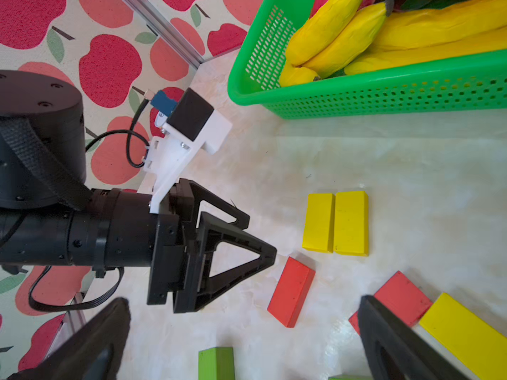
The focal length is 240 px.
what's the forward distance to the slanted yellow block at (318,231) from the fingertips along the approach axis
~0.148 m
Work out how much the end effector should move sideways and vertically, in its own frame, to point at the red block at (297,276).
0.060 m to the right, 0.120 m down
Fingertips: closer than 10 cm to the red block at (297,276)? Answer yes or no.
no
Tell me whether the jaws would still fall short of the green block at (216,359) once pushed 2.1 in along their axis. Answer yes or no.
yes
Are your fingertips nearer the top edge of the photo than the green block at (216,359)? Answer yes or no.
yes
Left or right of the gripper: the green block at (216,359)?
left
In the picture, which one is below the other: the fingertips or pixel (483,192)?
the fingertips
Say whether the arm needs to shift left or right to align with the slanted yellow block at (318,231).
right
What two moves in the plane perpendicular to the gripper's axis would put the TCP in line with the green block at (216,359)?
0.028 m to the left, 0.202 m down
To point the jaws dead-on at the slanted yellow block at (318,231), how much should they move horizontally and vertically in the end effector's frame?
0.084 m to the right, 0.082 m down
